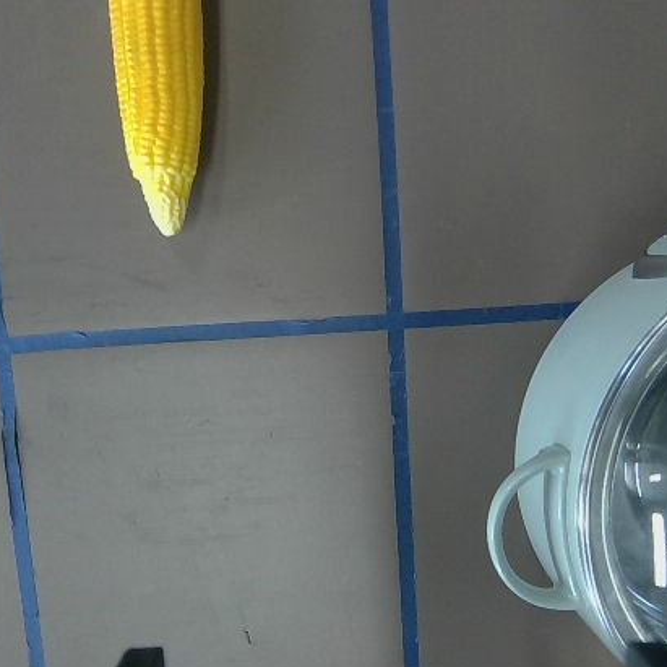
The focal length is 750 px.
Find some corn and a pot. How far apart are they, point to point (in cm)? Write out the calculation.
Corn: pixel (163, 99), depth ≈ 39.5 cm
Pot: pixel (557, 469), depth ≈ 33.4 cm
Gap in the image plane ≈ 26.7 cm
Depth gap = 39.5 − 33.4 = 6.1 cm
Distance = √(gap in the image plane² + depth gap²) = √(26.7² + 6.1²) = 27.4 cm
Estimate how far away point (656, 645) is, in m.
0.142
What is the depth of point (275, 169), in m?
0.437
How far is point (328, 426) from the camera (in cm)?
45.4
